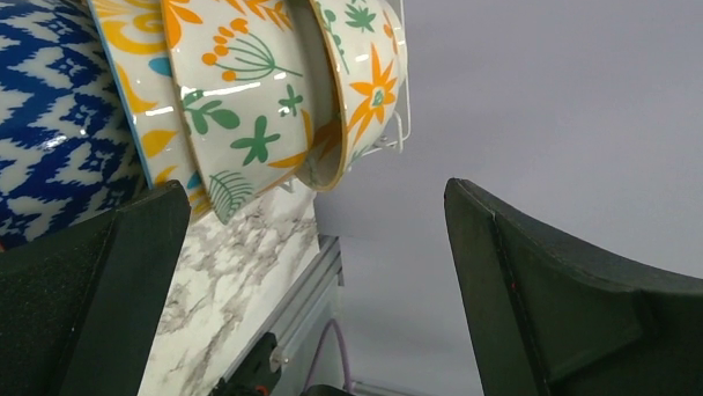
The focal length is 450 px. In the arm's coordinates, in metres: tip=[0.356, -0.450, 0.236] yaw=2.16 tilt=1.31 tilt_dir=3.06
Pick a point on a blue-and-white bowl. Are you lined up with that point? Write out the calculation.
Blue-and-white bowl: pixel (49, 148)
Where the gripper would land if it went straight down: (234, 184)
Gap right in the picture ≈ -0.048 m
Gap up in the picture ≈ 0.014 m
Picture right, in the arm's axes = (cos(yaw), sin(yaw)) = (cos(2.16), sin(2.16)) = (-0.556, 0.831)
Picture up, in the arm's axes = (-sin(yaw), cos(yaw)) = (-0.831, -0.556)
Move = gap right × picture right + gap up × picture up = -0.048 × (-0.556, 0.831) + 0.014 × (-0.831, -0.556) = (0.015, -0.048) m
New position = tip + move = (0.356, -0.450) + (0.015, -0.048) = (0.371, -0.498) m
Distance to move = √(0.015² + (-0.048)²) = 0.050 m
Lined up (within 0.02 m)? 0.050 ≥ 0.02, so no
